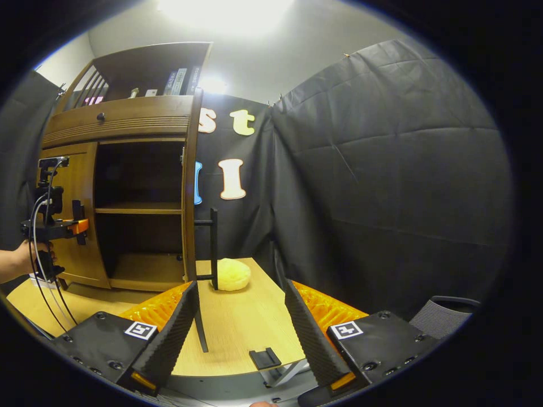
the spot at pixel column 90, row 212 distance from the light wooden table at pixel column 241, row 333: 59.5 centimetres.
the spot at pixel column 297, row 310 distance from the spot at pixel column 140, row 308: 10.7 centimetres.
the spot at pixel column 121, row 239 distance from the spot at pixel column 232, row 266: 59.3 centimetres.
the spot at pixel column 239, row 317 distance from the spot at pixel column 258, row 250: 86.4 centimetres.
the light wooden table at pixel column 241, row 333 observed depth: 39.9 centimetres.
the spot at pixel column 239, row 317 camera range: 47.9 centimetres.
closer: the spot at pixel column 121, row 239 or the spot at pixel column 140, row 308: The spot at pixel column 140, row 308.
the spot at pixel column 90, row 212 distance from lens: 31.5 centimetres.
